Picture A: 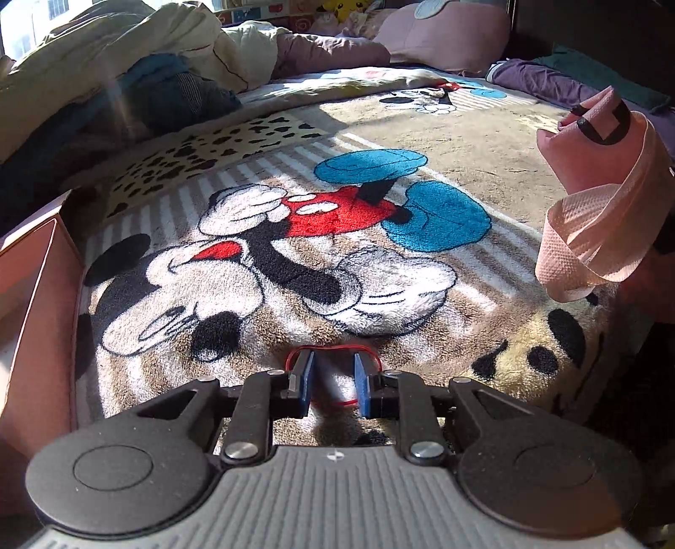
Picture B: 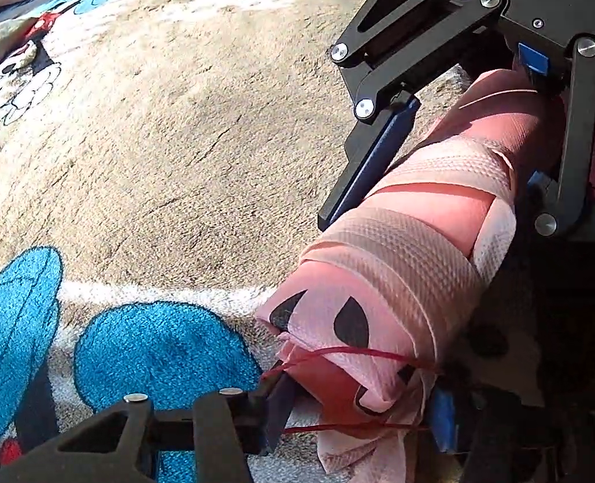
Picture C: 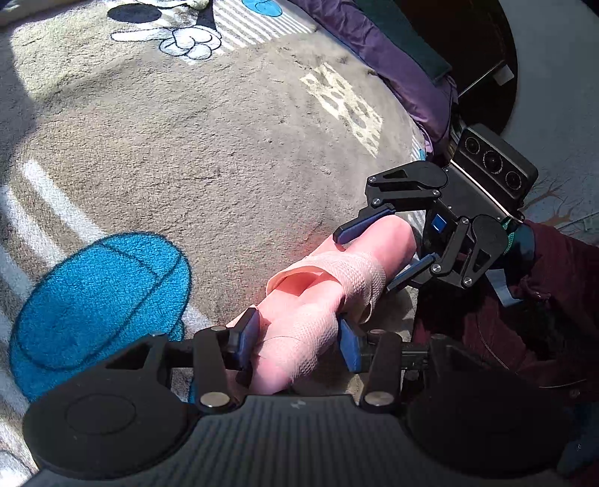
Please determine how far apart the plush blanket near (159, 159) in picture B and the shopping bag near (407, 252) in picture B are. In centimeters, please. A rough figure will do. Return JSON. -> {"result_cm": 17}
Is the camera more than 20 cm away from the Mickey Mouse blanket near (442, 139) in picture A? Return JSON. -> {"result": true}
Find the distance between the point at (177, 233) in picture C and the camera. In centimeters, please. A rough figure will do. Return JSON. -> {"result_cm": 15}
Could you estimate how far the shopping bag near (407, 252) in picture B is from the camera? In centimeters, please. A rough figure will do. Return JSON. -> {"result_cm": 11}
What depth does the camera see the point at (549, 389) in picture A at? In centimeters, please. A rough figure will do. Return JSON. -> {"result_cm": 13}
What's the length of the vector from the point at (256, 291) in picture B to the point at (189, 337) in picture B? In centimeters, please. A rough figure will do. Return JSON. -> {"result_cm": 3}
